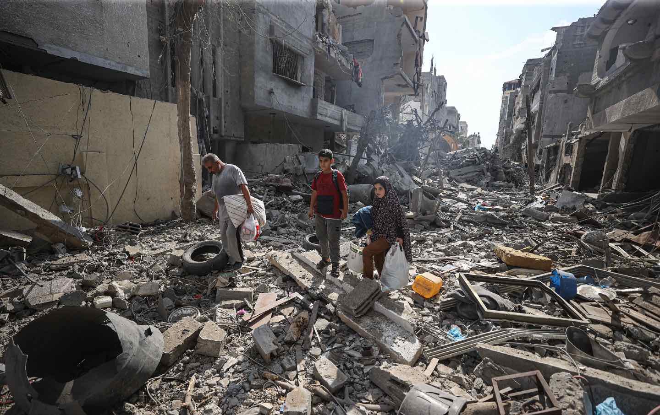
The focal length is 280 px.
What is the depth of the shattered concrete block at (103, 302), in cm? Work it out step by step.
Edges: (92, 302), (112, 302)
Actual size: about 26.4 cm
Size in pixels = 112 - 92 = 20 px
Depth = focal length * actual size / size in pixels = 280 * 26.4 / 20 = 369.6 cm
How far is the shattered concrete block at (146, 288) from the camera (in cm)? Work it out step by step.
Edges: (133, 291), (159, 287)
Actual size: about 38.1 cm
Size in pixels = sqrt((159 - 133)^2 + (291 - 287)^2) = 26 px
Depth = focal length * actual size / size in pixels = 280 * 38.1 / 26 = 410.3 cm
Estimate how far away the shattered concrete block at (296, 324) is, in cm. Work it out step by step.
Edges: (305, 311), (287, 342)
Actual size: about 42.6 cm
Size in pixels = sqrt((305 - 287)^2 + (342 - 311)^2) = 36 px
Depth = focal length * actual size / size in pixels = 280 * 42.6 / 36 = 331.3 cm
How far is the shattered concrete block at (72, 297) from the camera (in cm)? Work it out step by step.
Edges: (59, 298), (86, 298)
Actual size: about 33.8 cm
Size in pixels = 86 - 59 = 27 px
Depth = focal length * actual size / size in pixels = 280 * 33.8 / 27 = 350.5 cm
